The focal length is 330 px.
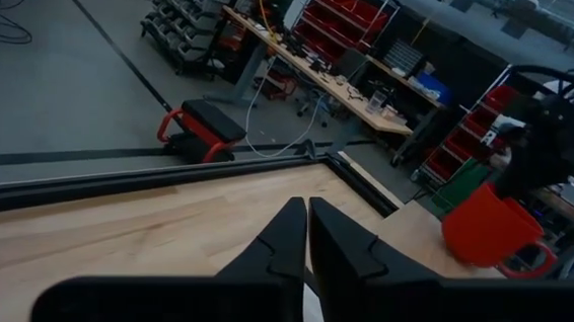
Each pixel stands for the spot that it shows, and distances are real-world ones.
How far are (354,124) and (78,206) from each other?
2.492 m

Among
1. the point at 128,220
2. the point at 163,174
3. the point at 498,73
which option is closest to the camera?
the point at 128,220

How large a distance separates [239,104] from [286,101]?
1031mm

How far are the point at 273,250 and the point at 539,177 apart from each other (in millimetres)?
496

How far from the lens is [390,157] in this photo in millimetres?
4605

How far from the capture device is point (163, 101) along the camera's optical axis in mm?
2607

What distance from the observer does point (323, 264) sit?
8.1 cm

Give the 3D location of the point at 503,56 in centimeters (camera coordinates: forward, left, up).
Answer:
(395.6, -259.1, 125.7)

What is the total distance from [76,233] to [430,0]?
513.1 cm

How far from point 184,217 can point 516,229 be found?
1.386 ft

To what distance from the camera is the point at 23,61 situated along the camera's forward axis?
2.079 metres

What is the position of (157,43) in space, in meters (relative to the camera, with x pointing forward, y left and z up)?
(3.453, 1.386, 1.265)

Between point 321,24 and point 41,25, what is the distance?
3.483 m

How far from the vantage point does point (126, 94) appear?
2.399 metres

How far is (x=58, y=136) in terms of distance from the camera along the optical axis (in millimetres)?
1709

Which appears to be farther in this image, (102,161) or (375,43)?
(375,43)

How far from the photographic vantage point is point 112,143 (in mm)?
1889

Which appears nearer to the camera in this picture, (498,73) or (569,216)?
(569,216)

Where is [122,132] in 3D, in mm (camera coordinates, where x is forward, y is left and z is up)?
(2020, 1033, 181)

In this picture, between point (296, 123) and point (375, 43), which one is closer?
point (296, 123)

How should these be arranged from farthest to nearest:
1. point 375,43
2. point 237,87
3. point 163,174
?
point 375,43 → point 237,87 → point 163,174

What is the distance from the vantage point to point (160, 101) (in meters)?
2.593

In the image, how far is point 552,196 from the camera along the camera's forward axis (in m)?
1.946
